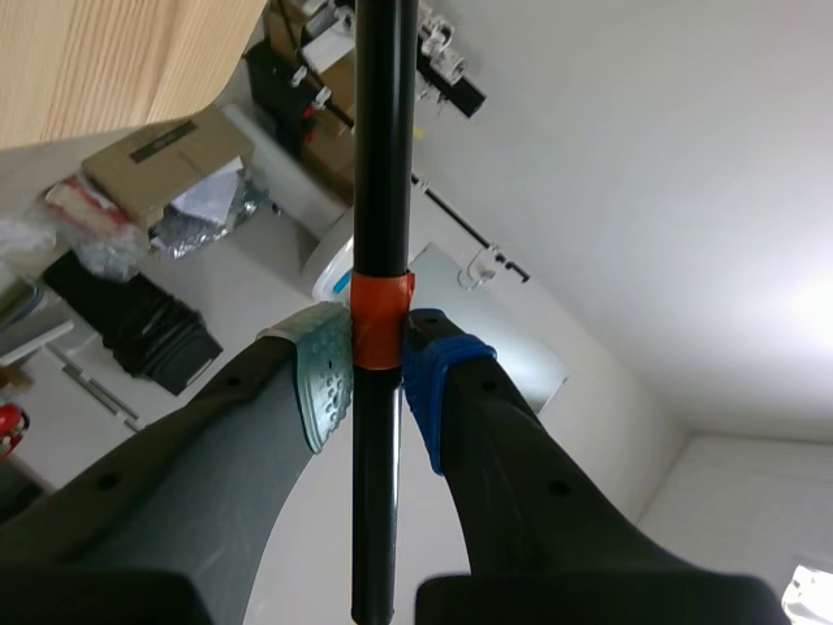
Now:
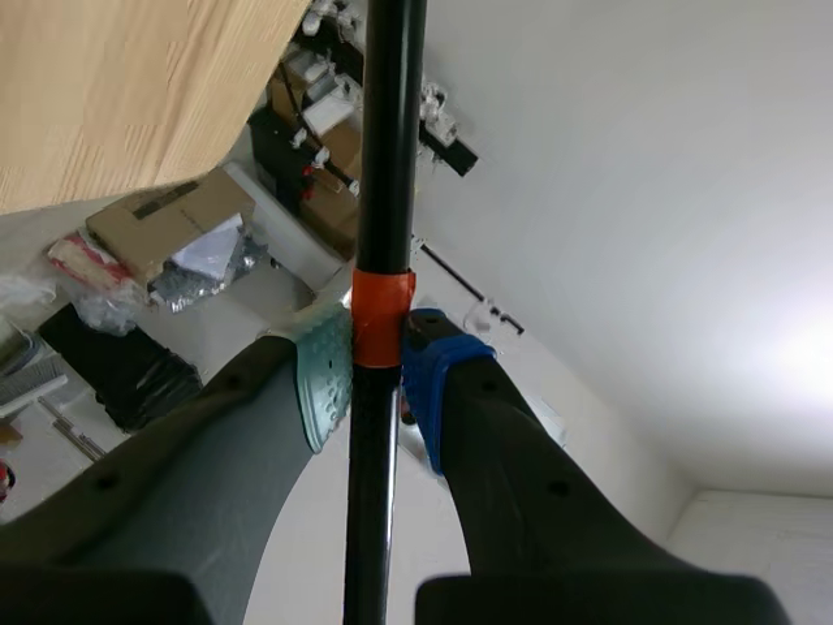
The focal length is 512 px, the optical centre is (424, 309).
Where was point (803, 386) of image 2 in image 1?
[807, 335]
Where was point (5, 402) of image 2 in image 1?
[14, 348]
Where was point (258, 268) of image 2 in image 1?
[260, 214]
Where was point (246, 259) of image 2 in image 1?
[247, 204]
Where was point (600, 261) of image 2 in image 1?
[608, 207]
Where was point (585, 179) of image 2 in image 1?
[595, 120]
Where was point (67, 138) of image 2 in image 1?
[50, 66]
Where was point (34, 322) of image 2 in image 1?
[36, 268]
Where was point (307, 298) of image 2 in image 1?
[310, 245]
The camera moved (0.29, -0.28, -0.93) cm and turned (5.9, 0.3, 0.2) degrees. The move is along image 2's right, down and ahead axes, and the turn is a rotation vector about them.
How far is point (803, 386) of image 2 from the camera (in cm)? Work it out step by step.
Match in image 1: (807, 335)
Lens distortion: small
Without the rotation = (807, 335) rotated by (-5.9, -0.3, -0.2) degrees = (807, 387)
Parallax in x = 807 - 803 = 4 px, too small to triangulate
Depth by eye ≈ 153.0 cm
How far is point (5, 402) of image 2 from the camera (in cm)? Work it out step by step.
Match in image 1: (14, 348)
Lens distortion: small
Without the rotation = (14, 348) rotated by (-5.9, -0.3, -0.2) degrees = (4, 403)
Parallax in x = 4 - 5 = -1 px, too small to triangulate
Depth by eye ≈ 166.0 cm
